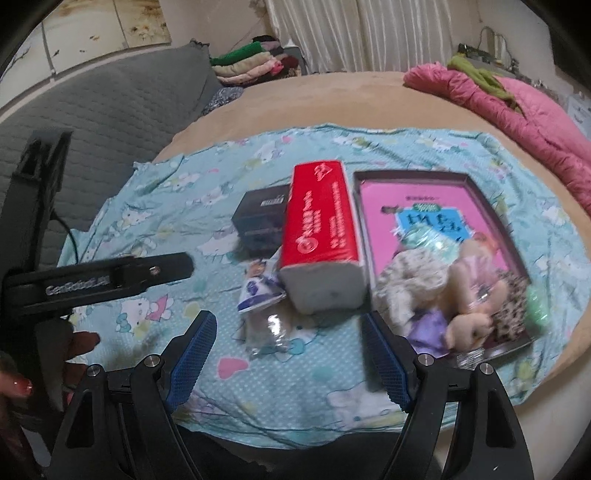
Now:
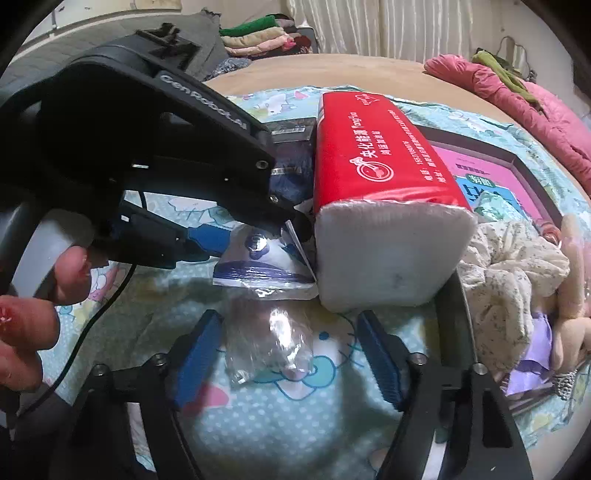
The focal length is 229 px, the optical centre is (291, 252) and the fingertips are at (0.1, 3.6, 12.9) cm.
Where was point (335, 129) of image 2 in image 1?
[294, 211]
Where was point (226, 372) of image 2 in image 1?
[246, 350]
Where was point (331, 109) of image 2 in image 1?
[296, 188]
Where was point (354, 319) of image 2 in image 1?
[317, 318]
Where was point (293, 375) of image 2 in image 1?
[281, 349]
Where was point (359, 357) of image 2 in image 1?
[320, 339]
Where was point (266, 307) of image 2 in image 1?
[266, 315]
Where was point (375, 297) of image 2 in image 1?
[325, 305]
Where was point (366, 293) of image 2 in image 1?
[319, 304]
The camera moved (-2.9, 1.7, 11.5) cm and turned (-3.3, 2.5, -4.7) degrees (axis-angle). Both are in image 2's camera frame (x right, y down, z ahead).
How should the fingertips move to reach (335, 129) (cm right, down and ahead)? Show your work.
Same point in image 1: (294, 211)
Lens distortion: too large to triangulate
Depth by eye ≈ 12.0 cm
Right of the camera ≈ 2.6 cm
Down from the camera ≈ -7.4 cm
From the fingertips = (right, down, depth) − fingertips = (2.6, -7.4, 12.0) − (0.1, 3.6, 12.9) = (2.5, -11.0, -0.9) cm
Between the fingers? no
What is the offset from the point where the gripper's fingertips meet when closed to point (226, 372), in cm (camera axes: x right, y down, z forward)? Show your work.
Same point in image 1: (246, 350)
Lens distortion: large, but it mostly cancels out here
With the camera's turn undone = (246, 350) rotated by (3.3, -2.5, 4.7) degrees = (229, 331)
Shift in y = 331 − 372 = -41 px
Pixels from centre = 331 − 252 = 79 px
Depth = (focal length × move down − pixels from centre × move ahead) / shift = (229 × 1.7 − 79 × 11.5) / (-41) = (389.3 − 908.5) / (-41) = -519.2 / (-41) = 12.7 cm
Right of the camera ≈ -4.1 cm
Down from the camera ≈ 7.6 cm
From the fingertips = (right, down, depth) − fingertips = (-4.1, 7.6, 12.7) − (0.1, 3.6, 12.9) = (-4.2, 4.0, -0.2) cm
Between the fingers? no
